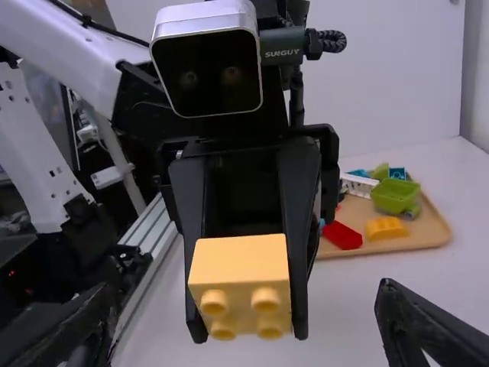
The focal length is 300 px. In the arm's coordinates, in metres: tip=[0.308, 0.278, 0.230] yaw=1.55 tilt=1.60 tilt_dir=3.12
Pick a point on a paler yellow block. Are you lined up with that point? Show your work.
Paler yellow block: at (238, 278)
Going straight down, the gripper lands at: (247, 296)
Offset right in the picture ≈ -0.001 m
Offset up in the picture ≈ 0.001 m
Picture right, in the arm's axes = (cos(yaw), sin(yaw)) = (cos(1.55), sin(1.55)) = (0.021, 1.000)
Picture up, in the arm's axes = (-sin(yaw), cos(yaw)) = (-1.000, 0.021)
Move = offset right × picture right + offset up × picture up = -0.001 × (0.021, 1.000) + 0.001 × (-1.000, 0.021) = (-0.001, -0.001) m
Target = tip + move = (0.308, 0.278) + (-0.001, -0.001) = (0.307, 0.277) m
Length of the move = √((-0.001)² + (-0.001)²) = 0.001 m
Lined up (within 0.02 m)? 0.001 < 0.02, so yes
